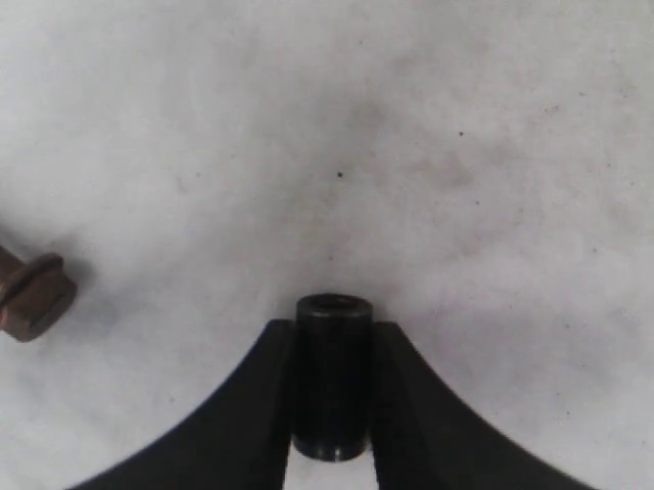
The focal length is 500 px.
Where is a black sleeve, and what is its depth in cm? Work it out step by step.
Position in the image: (333, 394)
Edges: (330, 462), (335, 294)
Apparent size = √((335 - 330)² + (462 - 294)²) = 168 px
Physical size ≈ 3.6 cm
Depth = focal length · physical size / apparent size = 500 · 3.6 / 168 = 10.7 cm
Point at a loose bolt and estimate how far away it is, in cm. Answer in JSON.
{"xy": [32, 297], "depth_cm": 10.4}
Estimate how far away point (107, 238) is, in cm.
11.6
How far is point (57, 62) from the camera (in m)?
0.110
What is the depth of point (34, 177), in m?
0.112
